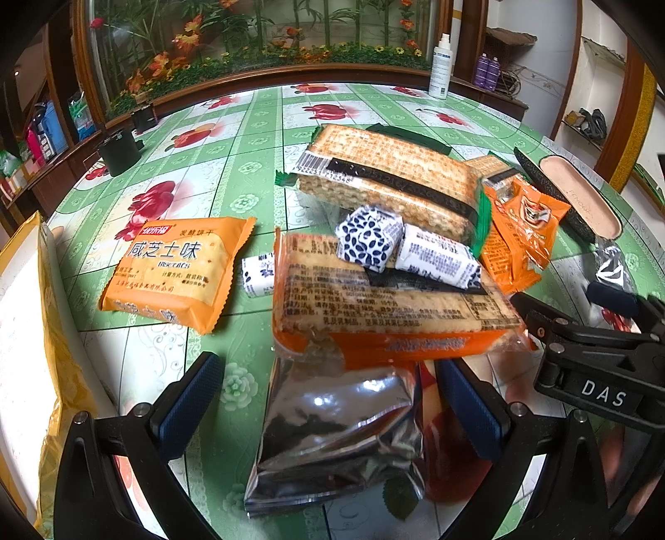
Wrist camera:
Input: Point (411, 243) is how far from the camera?
Output: 0.09 m
Input: Does the camera see the silver bag located at (336, 432) from a shorter distance than point (198, 120)?
Output: yes
Input: Point (308, 305) further away than point (113, 238)?
Output: no
Input: Less than 0.3 m from the camera: is that where point (232, 300) is?
Output: yes
Input: What's the range from the camera to point (338, 327)?
Output: 0.08 m
Input: Looking at this photo, what's the depth of point (136, 270)?
Output: 0.12 m
